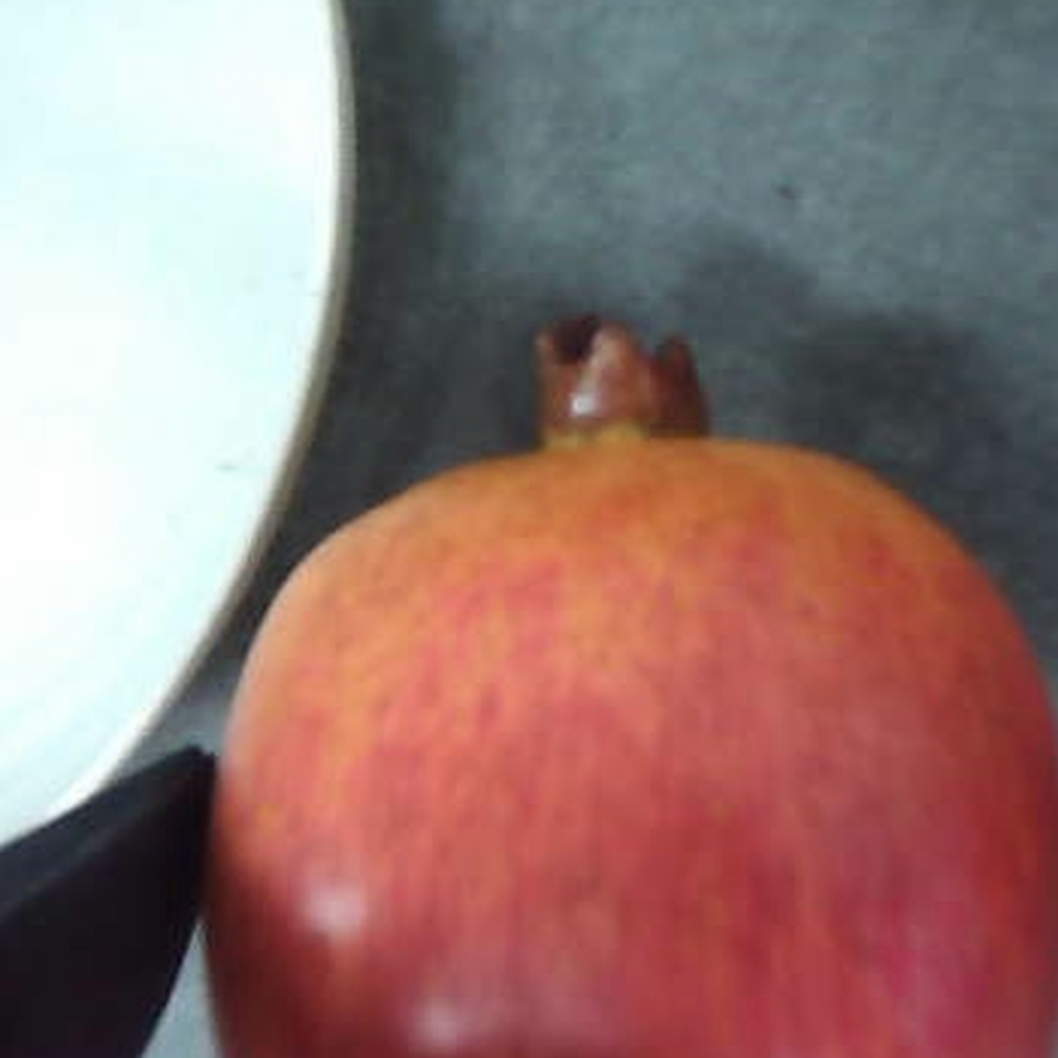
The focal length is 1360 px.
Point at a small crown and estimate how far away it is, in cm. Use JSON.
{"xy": [618, 382], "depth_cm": 11.9}
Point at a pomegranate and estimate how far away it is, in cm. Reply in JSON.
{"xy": [639, 799], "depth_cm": 9.2}
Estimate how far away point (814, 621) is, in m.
0.100
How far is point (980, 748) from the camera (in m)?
0.104
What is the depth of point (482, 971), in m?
0.090
